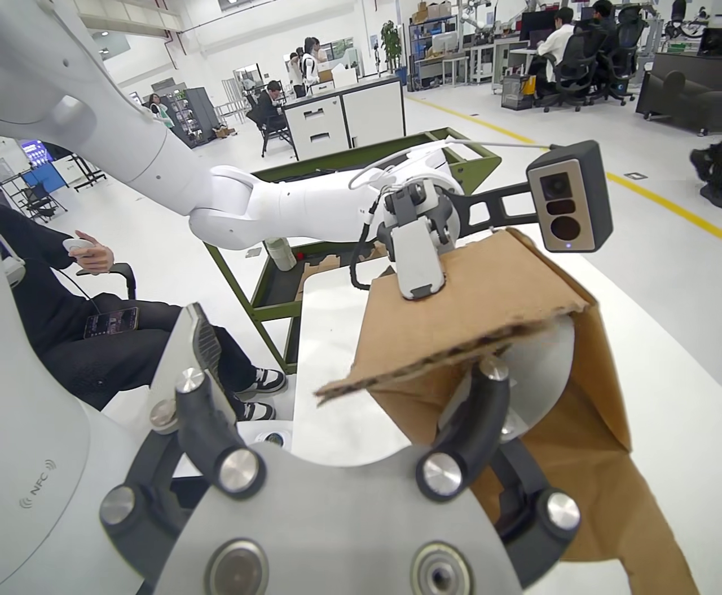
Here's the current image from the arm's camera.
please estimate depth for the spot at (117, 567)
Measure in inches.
9.5
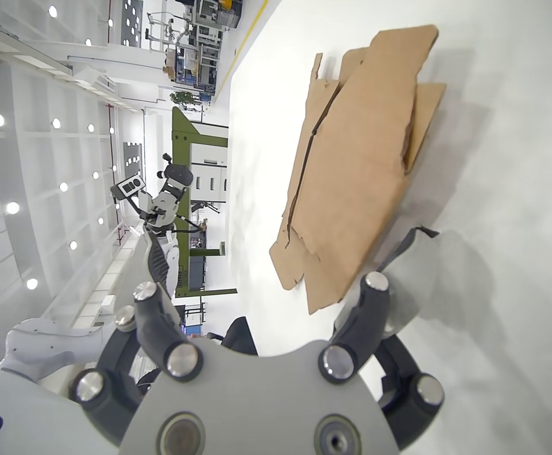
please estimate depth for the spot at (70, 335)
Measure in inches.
19.1
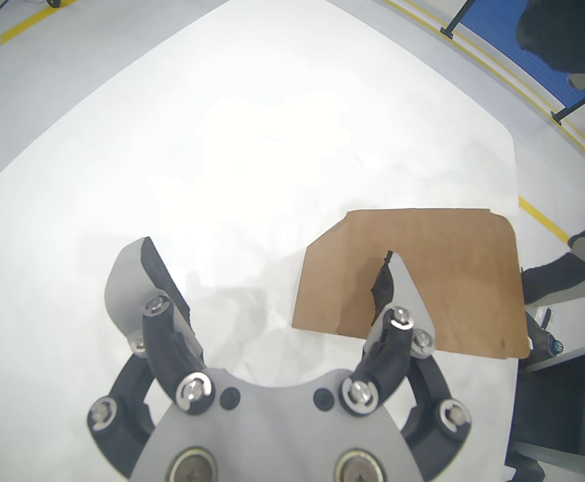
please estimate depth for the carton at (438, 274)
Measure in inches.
4.9
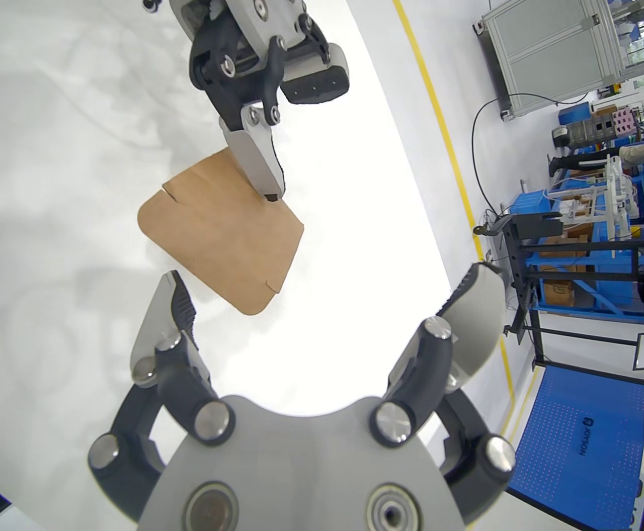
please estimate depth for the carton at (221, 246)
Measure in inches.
6.0
